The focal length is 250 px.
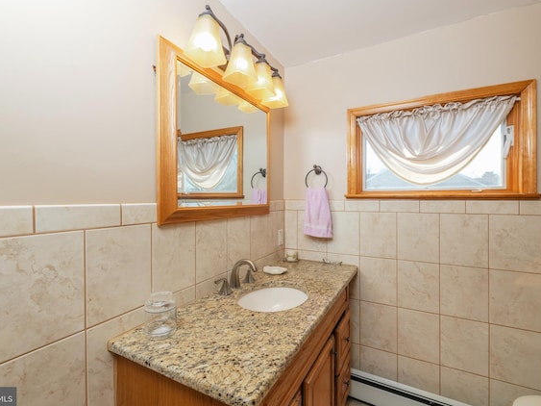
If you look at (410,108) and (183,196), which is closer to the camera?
(183,196)

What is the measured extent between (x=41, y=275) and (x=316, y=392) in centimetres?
105

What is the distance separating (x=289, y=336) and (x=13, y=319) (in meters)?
0.76

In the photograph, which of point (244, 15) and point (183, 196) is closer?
point (183, 196)

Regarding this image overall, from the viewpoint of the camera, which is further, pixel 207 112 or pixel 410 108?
pixel 410 108

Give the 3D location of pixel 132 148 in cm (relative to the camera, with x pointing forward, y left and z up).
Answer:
(86, 49, 19)

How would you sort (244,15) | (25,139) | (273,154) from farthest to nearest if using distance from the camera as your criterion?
(273,154) > (244,15) > (25,139)

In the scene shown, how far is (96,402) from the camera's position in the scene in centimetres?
75

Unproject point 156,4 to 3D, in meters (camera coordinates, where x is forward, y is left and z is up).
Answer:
(0.96, 0.45, 0.78)

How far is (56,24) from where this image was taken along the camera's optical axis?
2.17ft

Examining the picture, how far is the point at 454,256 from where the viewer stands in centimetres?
153

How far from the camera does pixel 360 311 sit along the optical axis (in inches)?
69.4

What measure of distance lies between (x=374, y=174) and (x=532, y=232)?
841 millimetres

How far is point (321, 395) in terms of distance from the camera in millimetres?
1083

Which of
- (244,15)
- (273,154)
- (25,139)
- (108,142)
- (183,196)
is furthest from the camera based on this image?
(273,154)

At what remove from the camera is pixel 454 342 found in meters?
1.54

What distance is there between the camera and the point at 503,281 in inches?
56.8

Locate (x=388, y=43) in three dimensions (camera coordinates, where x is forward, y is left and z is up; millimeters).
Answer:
(1665, -758, 1029)

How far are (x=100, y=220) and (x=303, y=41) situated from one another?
1606 mm

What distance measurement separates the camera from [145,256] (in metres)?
0.90

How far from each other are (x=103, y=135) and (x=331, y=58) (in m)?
1.64

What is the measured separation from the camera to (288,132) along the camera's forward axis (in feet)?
6.46

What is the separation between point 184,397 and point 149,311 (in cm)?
29
